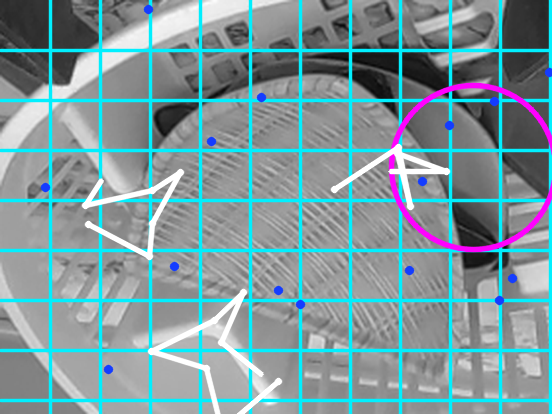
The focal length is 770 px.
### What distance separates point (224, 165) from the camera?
18.6 inches

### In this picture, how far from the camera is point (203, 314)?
20.9 inches

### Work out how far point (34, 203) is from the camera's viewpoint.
18.0 inches

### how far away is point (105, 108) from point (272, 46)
4.6 inches

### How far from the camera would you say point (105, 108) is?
17.7 inches

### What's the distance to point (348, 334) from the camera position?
20.5 inches

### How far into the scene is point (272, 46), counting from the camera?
19.4 inches

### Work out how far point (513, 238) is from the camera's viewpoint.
20.1 inches

